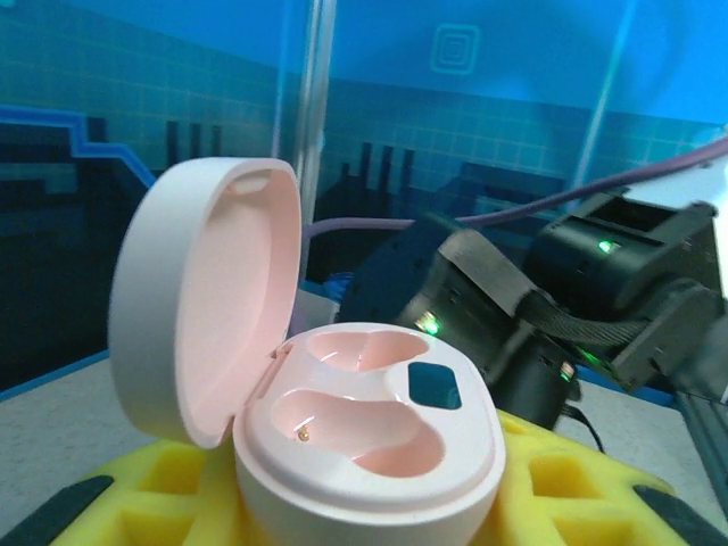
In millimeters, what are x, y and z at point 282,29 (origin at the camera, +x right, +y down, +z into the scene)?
(-139, -416, 752)

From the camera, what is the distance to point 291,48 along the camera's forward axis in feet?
2.573

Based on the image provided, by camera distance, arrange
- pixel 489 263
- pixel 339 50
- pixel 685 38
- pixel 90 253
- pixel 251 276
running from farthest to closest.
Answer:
1. pixel 339 50
2. pixel 685 38
3. pixel 90 253
4. pixel 489 263
5. pixel 251 276

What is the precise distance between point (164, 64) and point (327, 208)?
408mm

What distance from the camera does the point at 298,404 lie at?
6.6 centimetres

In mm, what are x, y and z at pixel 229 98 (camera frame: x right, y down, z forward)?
(-210, -271, 687)

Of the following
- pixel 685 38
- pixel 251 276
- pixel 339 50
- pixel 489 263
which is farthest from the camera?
pixel 339 50

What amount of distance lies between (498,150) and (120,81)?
22.20 inches

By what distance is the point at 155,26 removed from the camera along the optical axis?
54.8 cm

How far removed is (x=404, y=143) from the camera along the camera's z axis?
0.809 meters

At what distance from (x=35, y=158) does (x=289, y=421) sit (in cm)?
54.3

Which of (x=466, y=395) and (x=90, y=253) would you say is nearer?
(x=466, y=395)

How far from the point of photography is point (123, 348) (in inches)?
1.85

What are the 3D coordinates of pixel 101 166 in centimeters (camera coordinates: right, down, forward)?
(-31.8, -12.8, 53.2)

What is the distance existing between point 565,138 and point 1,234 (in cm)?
75.8

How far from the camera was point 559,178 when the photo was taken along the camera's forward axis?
0.714m

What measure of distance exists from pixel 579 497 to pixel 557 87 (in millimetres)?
751

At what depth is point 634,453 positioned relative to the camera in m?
0.532

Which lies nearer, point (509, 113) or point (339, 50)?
point (509, 113)

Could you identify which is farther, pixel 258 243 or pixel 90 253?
pixel 90 253

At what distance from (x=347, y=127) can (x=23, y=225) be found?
0.553 m

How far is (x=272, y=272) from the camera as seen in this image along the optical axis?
93 millimetres

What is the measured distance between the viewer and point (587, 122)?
680 mm
